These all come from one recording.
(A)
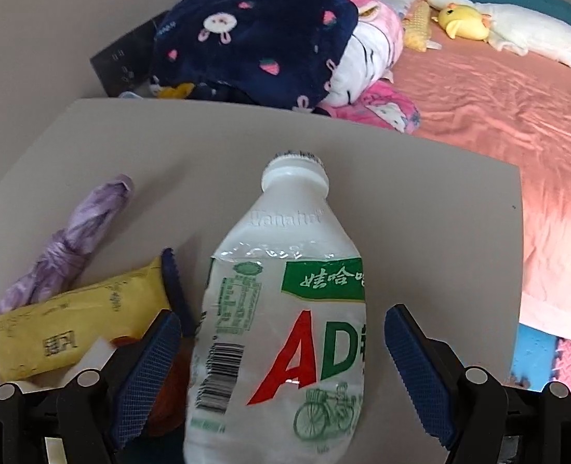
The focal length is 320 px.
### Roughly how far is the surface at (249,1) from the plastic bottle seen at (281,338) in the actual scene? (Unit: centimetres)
38.9

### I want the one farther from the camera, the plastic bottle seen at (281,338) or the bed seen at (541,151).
bed

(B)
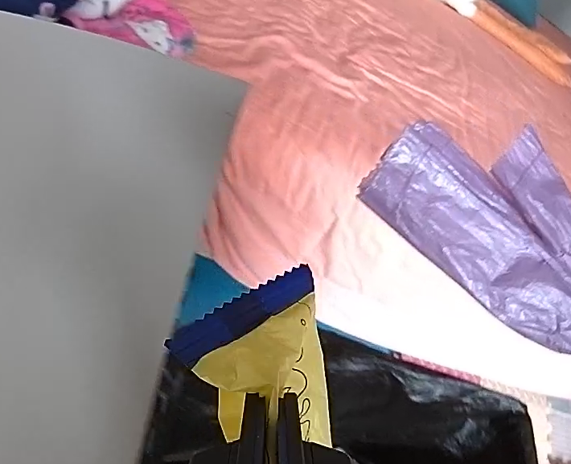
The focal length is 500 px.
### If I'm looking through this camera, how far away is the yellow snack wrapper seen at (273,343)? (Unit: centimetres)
11.8

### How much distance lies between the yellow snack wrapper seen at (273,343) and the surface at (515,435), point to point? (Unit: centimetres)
35.2

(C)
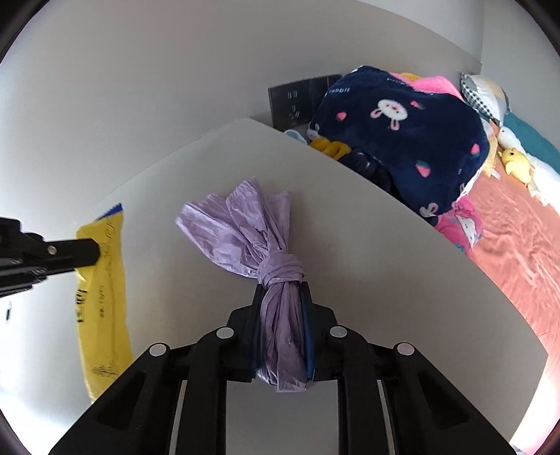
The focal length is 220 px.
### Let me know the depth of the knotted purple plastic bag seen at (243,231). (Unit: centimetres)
15.0

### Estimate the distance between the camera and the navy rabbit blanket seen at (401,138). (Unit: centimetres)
24.3

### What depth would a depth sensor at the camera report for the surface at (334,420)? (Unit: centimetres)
8.3

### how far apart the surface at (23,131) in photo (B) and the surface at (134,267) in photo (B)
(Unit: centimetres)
11.0

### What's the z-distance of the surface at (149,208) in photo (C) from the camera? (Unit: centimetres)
20.9

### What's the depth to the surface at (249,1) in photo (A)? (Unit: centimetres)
32.0

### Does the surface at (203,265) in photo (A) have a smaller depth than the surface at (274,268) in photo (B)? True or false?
True.

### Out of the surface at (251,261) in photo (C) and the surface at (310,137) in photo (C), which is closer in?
surface at (251,261) in photo (C)

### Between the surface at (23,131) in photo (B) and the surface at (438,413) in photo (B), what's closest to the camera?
surface at (23,131) in photo (B)

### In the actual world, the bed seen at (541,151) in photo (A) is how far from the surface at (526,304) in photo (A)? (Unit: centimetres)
38.9

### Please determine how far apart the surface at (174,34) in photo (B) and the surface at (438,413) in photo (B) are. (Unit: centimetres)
58.1

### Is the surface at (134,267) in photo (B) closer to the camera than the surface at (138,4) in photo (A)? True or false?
True.

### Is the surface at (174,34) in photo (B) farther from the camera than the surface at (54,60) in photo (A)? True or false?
True.

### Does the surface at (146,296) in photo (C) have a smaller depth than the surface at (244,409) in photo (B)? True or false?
False.

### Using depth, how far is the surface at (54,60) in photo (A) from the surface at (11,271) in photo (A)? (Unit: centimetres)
28.0

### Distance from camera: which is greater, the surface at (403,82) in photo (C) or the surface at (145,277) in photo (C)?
surface at (403,82) in photo (C)

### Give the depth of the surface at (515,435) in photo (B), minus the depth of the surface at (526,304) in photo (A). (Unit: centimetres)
-27.4

